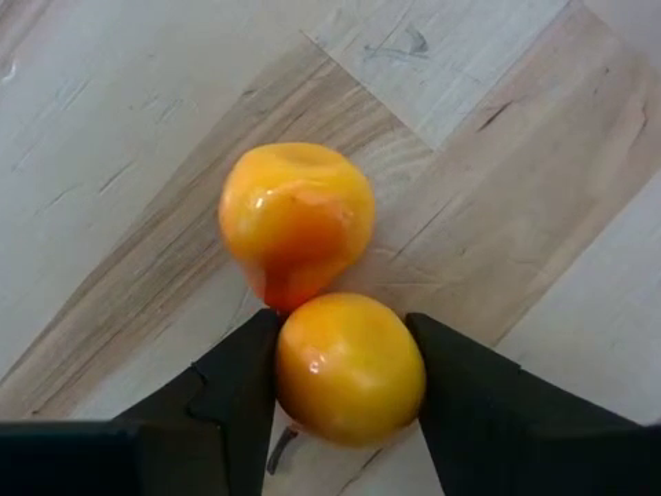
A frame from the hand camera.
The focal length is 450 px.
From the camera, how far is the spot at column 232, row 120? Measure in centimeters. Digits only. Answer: 10.1
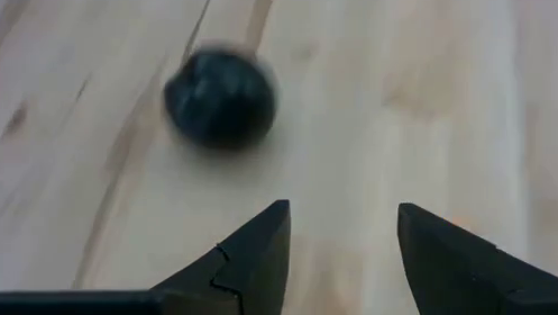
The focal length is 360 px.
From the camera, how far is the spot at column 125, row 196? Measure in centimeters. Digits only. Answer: 20.7
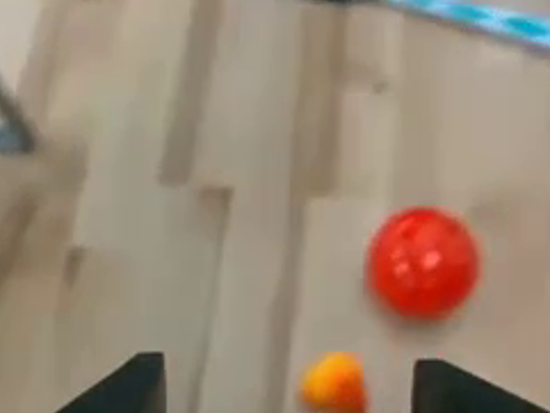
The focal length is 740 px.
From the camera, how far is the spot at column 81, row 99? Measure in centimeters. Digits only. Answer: 45.4
